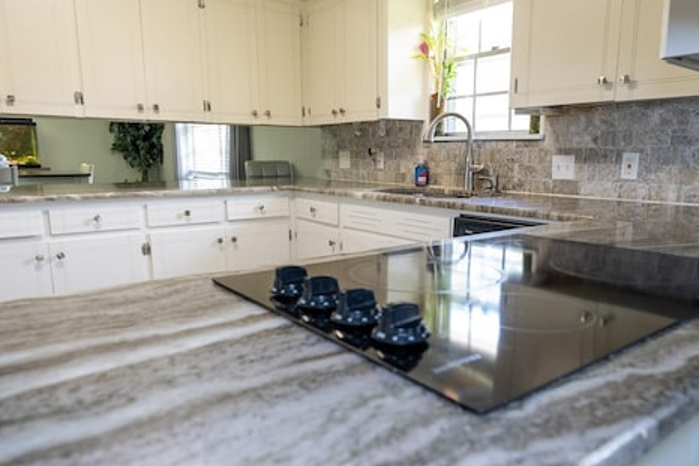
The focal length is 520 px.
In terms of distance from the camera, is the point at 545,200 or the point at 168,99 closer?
the point at 545,200

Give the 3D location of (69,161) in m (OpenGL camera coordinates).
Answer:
(-3.12, 0.80, -6.06)

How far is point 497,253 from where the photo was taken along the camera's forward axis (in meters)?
1.03

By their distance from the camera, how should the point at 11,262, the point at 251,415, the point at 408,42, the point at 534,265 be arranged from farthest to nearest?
the point at 408,42
the point at 11,262
the point at 534,265
the point at 251,415

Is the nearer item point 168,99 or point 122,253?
point 122,253

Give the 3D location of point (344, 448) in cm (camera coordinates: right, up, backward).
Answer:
(0, -15, -36)

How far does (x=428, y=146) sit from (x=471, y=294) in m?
2.66

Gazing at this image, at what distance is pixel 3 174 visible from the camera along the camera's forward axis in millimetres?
3319

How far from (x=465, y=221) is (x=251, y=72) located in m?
2.26

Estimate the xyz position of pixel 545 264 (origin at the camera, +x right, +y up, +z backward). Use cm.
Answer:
(36, -6, -93)

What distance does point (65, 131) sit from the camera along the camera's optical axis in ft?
19.7

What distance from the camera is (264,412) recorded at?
412 millimetres

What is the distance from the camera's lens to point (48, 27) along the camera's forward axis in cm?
311

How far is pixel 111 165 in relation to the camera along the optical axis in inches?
252

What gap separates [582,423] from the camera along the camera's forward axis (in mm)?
377

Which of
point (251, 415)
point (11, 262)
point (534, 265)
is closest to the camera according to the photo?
point (251, 415)

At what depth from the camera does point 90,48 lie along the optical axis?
3.23 m

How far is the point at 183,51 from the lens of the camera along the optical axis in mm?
3511

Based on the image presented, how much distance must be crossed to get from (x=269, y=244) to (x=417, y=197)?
1304mm

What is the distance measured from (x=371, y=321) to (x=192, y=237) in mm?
2764

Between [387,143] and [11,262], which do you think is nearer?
[11,262]

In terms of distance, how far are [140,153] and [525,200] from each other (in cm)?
508

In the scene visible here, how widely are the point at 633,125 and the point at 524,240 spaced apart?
1.34 metres
